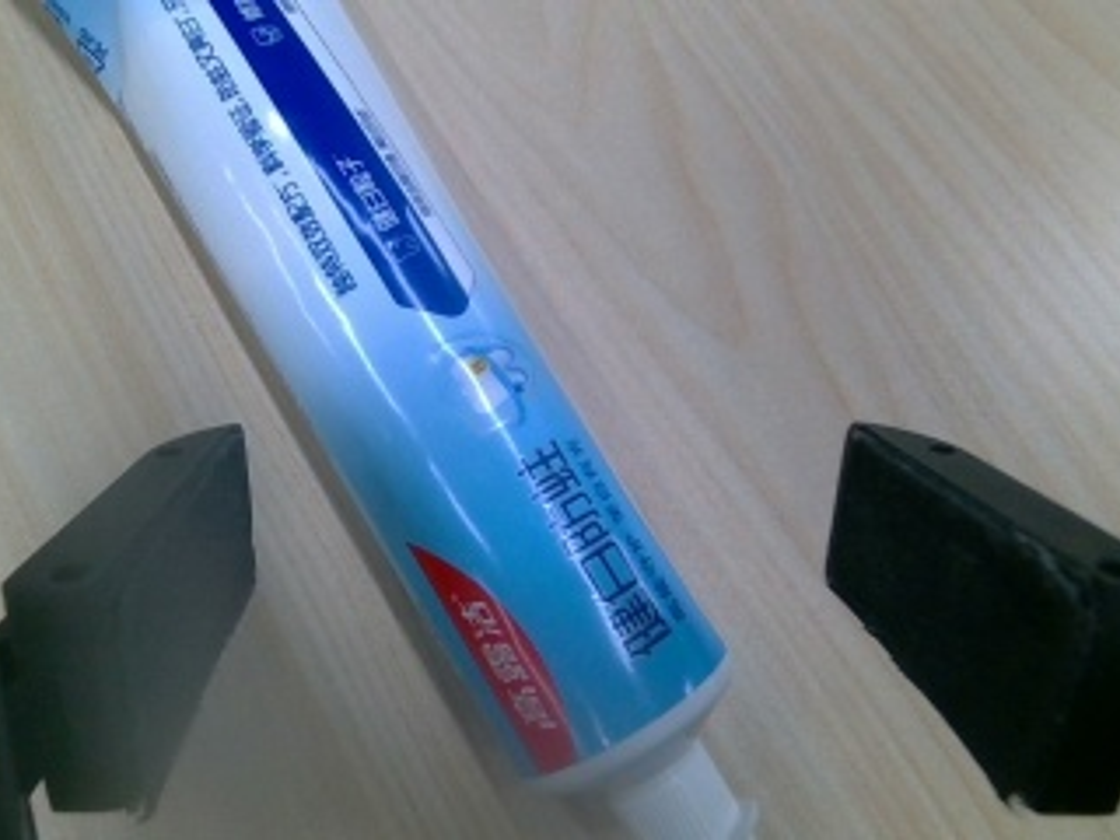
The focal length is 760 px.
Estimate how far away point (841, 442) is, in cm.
15.1
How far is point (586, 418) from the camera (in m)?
0.15
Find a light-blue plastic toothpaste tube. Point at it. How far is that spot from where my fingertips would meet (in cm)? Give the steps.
Where the fingertips would meet: at (531, 463), depth ≈ 11.2 cm
Light-blue plastic toothpaste tube: at (243, 82), depth ≈ 12.5 cm
Ahead = object depth - fingertip depth = 12.5 - 11.2 = 1.3 cm
Right of the fingertips ≈ -4.7 cm
Down from the fingertips ≈ -6.2 cm
Distance = √(ahead² + right² + down²) = √(1.3² + (-4.7)² + (-6.2)²) = 7.9 cm
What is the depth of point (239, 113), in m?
0.12
